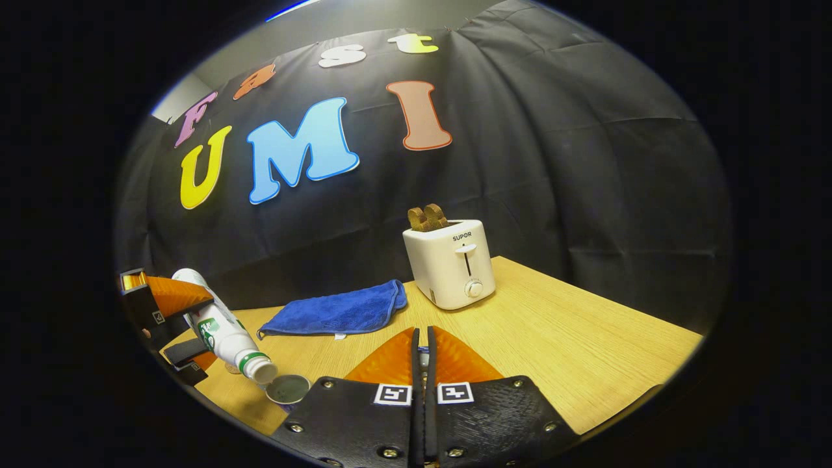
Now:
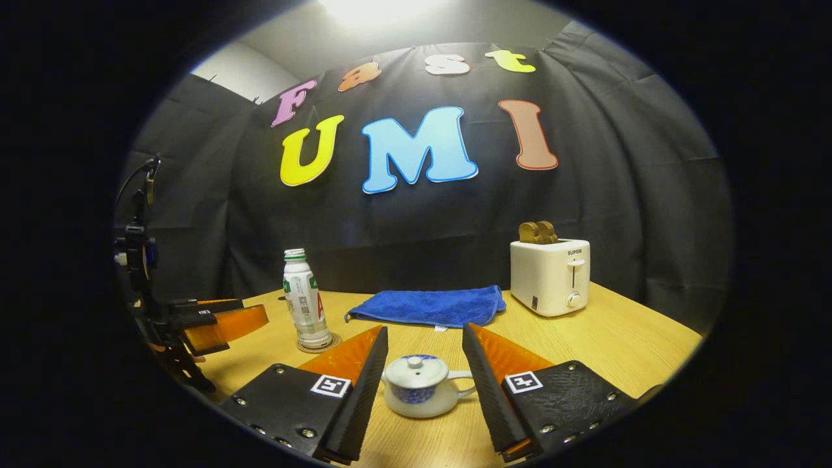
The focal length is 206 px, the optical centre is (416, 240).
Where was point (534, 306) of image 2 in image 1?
[434, 299]
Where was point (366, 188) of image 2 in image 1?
[253, 199]
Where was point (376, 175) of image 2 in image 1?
[260, 184]
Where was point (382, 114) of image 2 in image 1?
[268, 118]
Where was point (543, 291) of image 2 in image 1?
[437, 283]
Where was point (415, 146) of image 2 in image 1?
[294, 146]
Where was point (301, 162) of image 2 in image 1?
[196, 182]
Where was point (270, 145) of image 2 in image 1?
[173, 169]
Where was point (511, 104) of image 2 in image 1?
[401, 86]
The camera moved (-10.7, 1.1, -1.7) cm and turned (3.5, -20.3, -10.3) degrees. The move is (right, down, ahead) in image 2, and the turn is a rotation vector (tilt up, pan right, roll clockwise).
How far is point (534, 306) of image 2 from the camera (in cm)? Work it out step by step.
Same point in image 1: (434, 299)
Lens distortion: too large to triangulate
Estimated depth ≈ 35.6 cm
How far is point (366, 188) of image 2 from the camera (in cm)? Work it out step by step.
Same point in image 1: (253, 199)
Lens distortion: too large to triangulate
Estimated depth ≈ 63.4 cm
